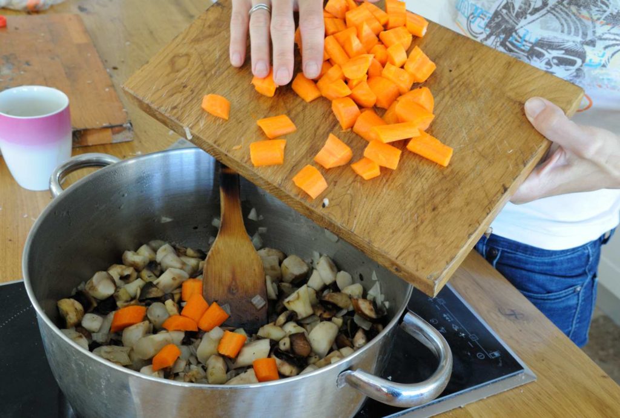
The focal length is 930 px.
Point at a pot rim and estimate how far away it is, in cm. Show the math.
Location: (130, 371)
Opposite edges: (28, 238), (341, 365)
Size in pixels = sqrt((341 - 28)**2 + (365 - 238)**2) = 338 px
Physical size ~ 25.5 cm
Depth = focal length * physical size / size in pixels = 930 * 25.5 / 338 = 70.2 cm
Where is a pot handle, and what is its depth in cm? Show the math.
Location: (407, 389)
Opposite edges: (366, 395), (447, 345)
Size in pixels = sqrt((447 - 366)**2 + (395 - 345)**2) = 95 px
Physical size ~ 7.1 cm
Depth = focal length * physical size / size in pixels = 930 * 7.1 / 95 = 69.5 cm
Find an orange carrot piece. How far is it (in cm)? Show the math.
Location: (431, 149)
Opposite edges: (410, 140), (451, 158)
Size in pixels = sqrt((451 - 410)**2 + (158 - 140)**2) = 45 px
Physical size ~ 3.9 cm
Depth = focal length * physical size / size in pixels = 930 * 3.9 / 45 = 80.6 cm
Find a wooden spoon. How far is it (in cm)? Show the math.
Location: (234, 262)
Opposite edges: (222, 164), (246, 330)
Size in pixels = sqrt((246 - 222)**2 + (330 - 164)**2) = 168 px
Physical size ~ 15.5 cm
Depth = focal length * physical size / size in pixels = 930 * 15.5 / 168 = 85.8 cm
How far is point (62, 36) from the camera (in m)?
1.218
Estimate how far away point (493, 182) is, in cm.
79.7
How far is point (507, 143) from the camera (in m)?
0.829
